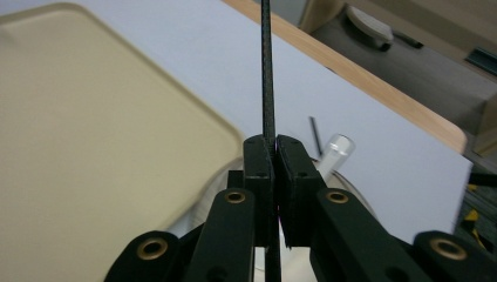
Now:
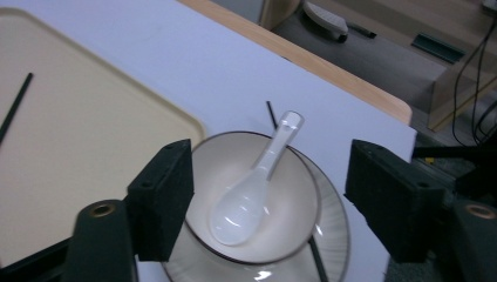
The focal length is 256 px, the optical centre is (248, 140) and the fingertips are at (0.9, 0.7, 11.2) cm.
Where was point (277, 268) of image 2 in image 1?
out of view
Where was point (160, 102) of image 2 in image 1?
[202, 108]
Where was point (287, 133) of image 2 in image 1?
[335, 158]
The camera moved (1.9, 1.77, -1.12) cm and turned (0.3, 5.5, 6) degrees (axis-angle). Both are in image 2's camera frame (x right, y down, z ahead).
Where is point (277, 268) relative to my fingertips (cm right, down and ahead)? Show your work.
Same point in image 1: out of view, so can't triangulate
Depth by eye ≈ 22.7 cm
Right of the camera = (x − centre x) × depth / focal length = (277 − 248) × 22.7 / 256 = 2.6 cm
Down from the camera = (y − centre y) × depth / focal length = (268 − 140) × 22.7 / 256 = 11.3 cm
Offset = (right, down, depth) − fingertips = (2.6, 11.3, 22.7) − (0.9, 0.7, 11.2) = (1.7, 10.6, 11.5) cm
Would closing now pinch that exact spot? no
